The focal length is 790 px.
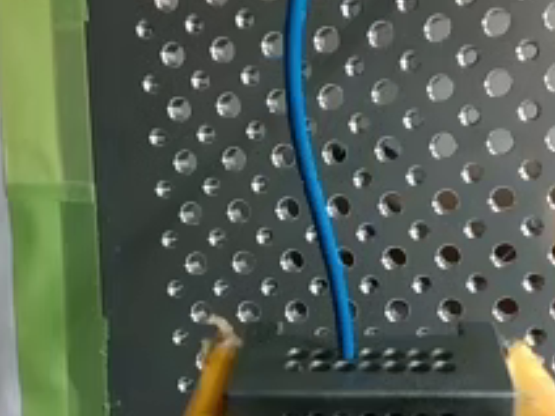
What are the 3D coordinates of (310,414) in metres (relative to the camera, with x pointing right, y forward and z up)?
(0.005, 0.111, -0.029)

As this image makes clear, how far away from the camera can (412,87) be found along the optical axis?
28.0 cm

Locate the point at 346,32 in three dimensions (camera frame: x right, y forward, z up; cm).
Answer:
(2.5, 28.5, 6.2)

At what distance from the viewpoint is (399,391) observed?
0.355ft

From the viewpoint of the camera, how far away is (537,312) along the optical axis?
0.274 metres

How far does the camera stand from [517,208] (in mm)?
272

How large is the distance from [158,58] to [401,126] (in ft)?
0.318

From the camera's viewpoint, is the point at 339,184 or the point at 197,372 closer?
the point at 339,184

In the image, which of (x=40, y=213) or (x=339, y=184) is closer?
(x=339, y=184)

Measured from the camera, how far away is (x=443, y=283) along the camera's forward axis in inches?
11.18

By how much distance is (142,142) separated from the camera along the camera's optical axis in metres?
0.317

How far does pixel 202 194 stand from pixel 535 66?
132 mm

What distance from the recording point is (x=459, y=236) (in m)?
0.280

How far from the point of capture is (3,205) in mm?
343

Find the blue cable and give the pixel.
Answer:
(304,126)

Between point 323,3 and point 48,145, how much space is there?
0.126m

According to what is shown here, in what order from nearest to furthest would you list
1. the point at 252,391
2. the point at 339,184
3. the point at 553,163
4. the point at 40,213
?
the point at 252,391 → the point at 553,163 → the point at 339,184 → the point at 40,213

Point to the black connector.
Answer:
(370,383)

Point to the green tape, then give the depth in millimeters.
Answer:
(45,255), 338 millimeters

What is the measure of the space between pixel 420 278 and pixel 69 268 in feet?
0.478
